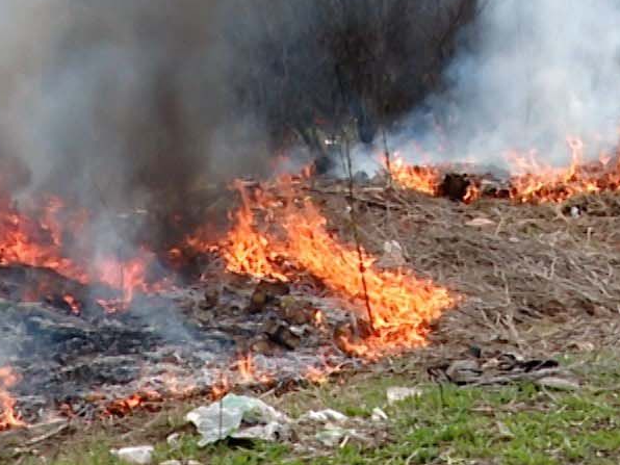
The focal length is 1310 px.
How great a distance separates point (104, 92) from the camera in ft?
33.4

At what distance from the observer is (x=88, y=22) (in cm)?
1034

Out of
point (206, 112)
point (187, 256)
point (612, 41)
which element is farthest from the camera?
point (612, 41)

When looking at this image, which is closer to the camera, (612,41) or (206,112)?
(206,112)

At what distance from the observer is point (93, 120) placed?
10.0m

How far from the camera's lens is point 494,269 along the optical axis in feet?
29.8

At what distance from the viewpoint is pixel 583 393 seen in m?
6.34

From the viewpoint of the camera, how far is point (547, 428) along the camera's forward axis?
5.78 m

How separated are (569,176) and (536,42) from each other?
89.6 inches

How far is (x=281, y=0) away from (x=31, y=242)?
5093mm

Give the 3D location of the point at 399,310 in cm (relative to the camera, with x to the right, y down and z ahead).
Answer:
(53, 46, 809)

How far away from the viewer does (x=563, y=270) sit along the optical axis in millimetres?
9106

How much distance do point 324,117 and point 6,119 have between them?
167 inches

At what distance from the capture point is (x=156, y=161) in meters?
10.1

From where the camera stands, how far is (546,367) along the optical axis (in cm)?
678

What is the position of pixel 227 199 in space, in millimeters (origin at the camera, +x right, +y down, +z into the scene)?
(-609, -246, 9555)

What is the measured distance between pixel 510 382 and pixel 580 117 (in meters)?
7.35

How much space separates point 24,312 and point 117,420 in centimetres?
174

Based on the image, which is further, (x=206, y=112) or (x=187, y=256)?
(x=206, y=112)

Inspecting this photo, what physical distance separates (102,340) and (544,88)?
7.42 metres

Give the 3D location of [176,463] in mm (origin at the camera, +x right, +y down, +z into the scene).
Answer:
(-555, 942, 5444)

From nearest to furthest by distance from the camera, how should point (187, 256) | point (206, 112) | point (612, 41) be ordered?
1. point (187, 256)
2. point (206, 112)
3. point (612, 41)
